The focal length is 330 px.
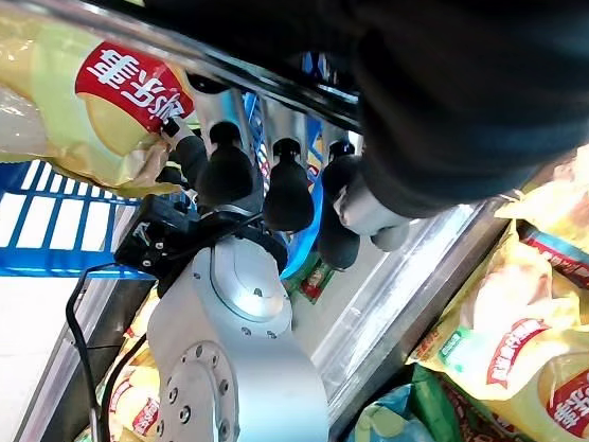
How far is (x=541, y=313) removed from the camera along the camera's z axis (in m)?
0.346

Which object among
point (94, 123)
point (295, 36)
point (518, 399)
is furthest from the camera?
point (518, 399)

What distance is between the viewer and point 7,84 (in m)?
0.172

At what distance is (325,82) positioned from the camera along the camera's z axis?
0.090 metres

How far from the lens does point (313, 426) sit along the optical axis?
0.111m

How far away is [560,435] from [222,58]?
0.454m

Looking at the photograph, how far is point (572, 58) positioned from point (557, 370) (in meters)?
0.411

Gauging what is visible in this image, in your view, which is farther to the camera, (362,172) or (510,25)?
(362,172)

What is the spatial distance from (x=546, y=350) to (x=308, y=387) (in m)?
0.347

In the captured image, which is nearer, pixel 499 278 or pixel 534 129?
pixel 534 129

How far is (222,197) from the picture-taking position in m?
0.116

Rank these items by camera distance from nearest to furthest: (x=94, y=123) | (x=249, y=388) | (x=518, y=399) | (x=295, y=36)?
(x=295, y=36) → (x=249, y=388) → (x=94, y=123) → (x=518, y=399)

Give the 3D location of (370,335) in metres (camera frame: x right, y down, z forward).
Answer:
(0.074, 0.113, 0.321)

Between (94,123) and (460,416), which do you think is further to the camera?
(460,416)

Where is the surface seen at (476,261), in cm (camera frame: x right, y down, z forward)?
(19.7, 4.4, 36.1)

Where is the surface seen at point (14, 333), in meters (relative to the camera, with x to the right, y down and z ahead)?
(-0.705, 0.283, 0.810)

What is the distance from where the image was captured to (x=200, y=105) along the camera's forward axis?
0.108 m

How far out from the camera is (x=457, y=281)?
1.185 feet

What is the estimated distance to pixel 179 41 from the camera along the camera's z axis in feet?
0.230

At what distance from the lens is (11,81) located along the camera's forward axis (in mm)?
171

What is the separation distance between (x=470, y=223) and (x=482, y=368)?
0.175 m

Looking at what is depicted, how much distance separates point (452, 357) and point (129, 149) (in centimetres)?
38.5

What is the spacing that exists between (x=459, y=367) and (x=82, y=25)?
433 millimetres
